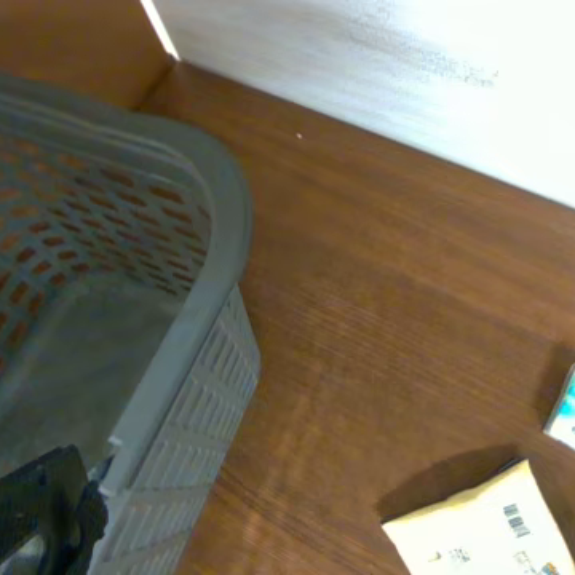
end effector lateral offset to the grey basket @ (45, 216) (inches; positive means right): -10.2
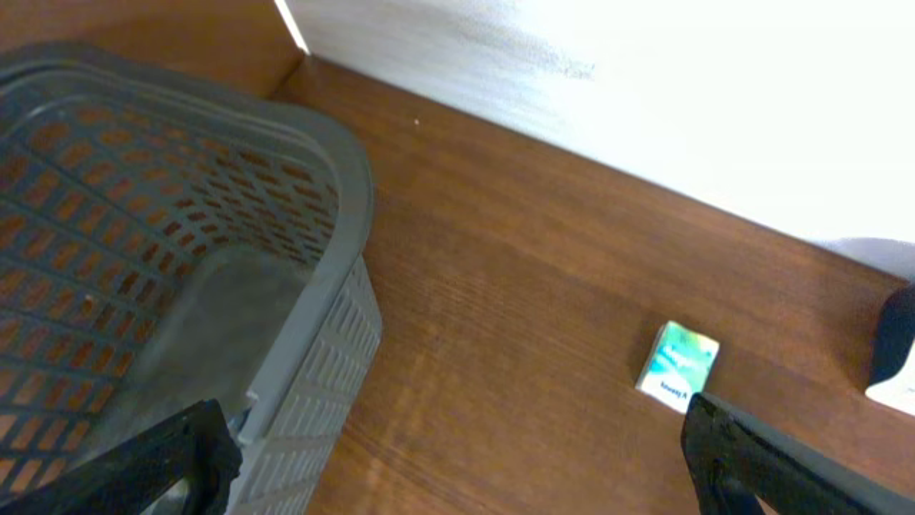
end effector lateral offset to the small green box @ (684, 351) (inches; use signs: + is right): +8.8
